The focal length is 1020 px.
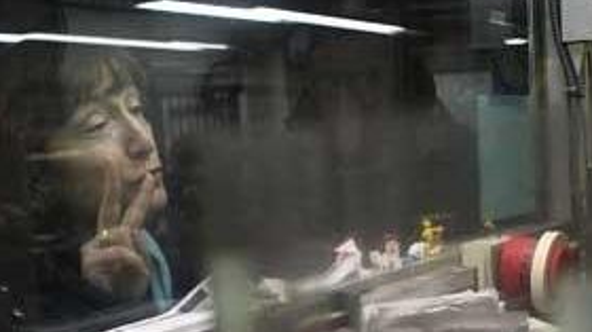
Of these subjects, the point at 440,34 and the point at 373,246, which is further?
the point at 440,34

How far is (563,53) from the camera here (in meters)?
3.56

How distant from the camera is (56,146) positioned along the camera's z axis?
1.97m

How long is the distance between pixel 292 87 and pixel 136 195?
0.65m

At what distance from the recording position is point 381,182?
114 cm

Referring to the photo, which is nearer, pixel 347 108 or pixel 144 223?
pixel 347 108

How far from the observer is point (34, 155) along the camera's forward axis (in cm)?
198

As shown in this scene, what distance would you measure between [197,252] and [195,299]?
2.42 feet

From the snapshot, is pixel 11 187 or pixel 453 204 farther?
pixel 453 204

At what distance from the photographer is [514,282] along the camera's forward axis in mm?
2406

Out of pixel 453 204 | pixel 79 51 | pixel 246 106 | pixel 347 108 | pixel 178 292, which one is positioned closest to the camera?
pixel 246 106

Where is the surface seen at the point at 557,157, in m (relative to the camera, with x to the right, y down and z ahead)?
(0.93, -0.03, 3.58)

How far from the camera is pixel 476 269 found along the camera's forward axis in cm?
249

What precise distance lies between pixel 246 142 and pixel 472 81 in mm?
2905

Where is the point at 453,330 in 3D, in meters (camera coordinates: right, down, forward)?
(0.33, 0.34, 2.10)

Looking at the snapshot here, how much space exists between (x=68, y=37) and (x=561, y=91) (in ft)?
6.52

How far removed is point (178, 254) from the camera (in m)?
1.43

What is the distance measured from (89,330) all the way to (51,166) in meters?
0.36

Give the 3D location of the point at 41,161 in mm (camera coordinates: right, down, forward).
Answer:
(-481, -6, 1989)

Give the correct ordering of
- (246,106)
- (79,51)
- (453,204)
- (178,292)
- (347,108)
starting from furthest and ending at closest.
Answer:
1. (453,204)
2. (79,51)
3. (178,292)
4. (347,108)
5. (246,106)

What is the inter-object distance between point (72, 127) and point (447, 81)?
169 cm

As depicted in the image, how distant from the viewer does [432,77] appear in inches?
118

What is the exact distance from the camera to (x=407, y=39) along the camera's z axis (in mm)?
3136
